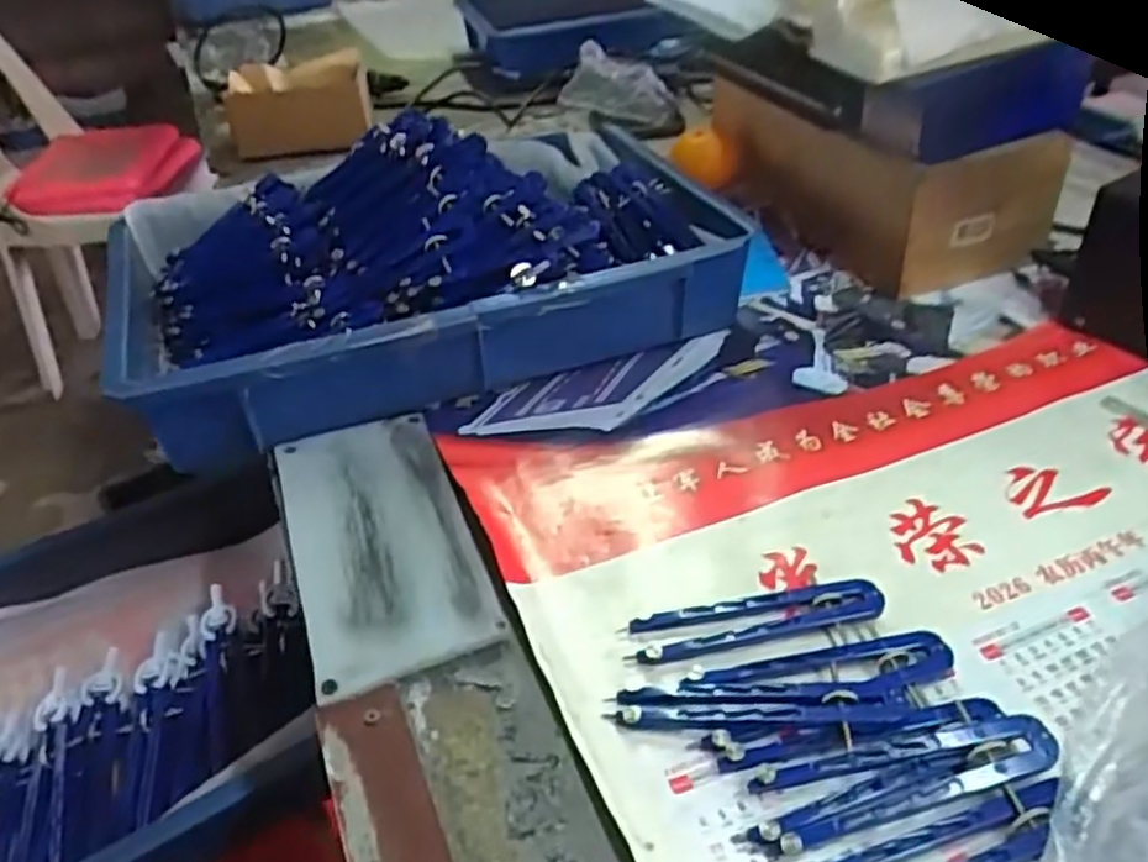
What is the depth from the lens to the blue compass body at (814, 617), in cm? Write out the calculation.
Edge pixels: (626, 657), (882, 610)
Physical span across the line of sight ≈ 12.5 cm
Span in pixels = √((882 - 626)² + (657 - 610)²) = 260 px
Focal length ≈ 860 px
Distance = focal length × physical span / span in pixels = 860 × 12.5 / 260 = 41.3 cm
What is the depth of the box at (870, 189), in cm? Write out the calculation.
Edge pixels: (713, 120), (1067, 175)
Physical span across the line of sight ≈ 30.6 cm
Span in pixels = √((1067 - 713)² + (175 - 120)²) = 358 px
Distance = focal length × physical span / span in pixels = 860 × 30.6 / 358 = 73.5 cm
